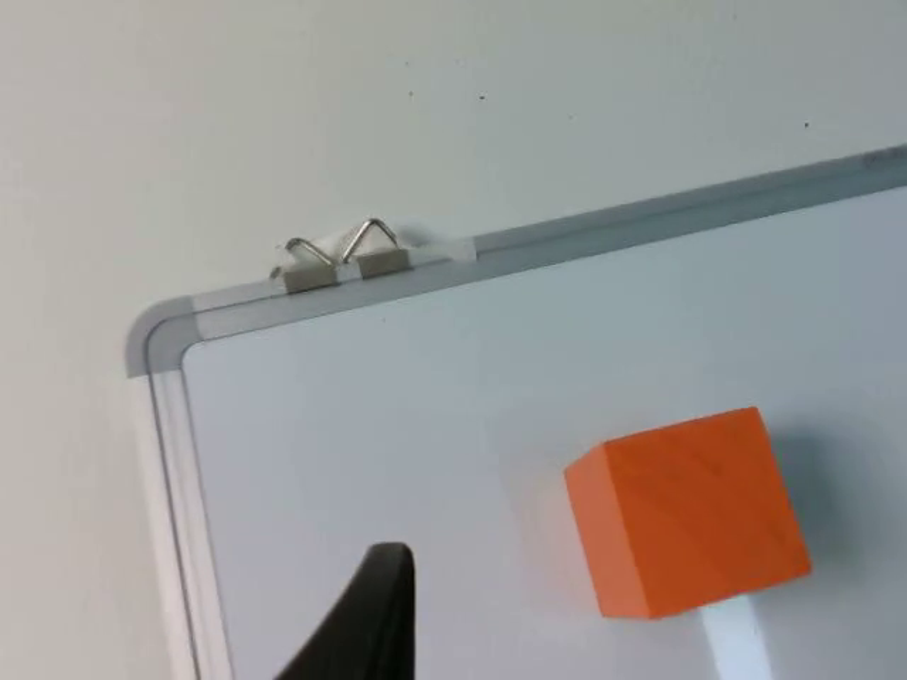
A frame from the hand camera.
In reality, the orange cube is 7cm wide.
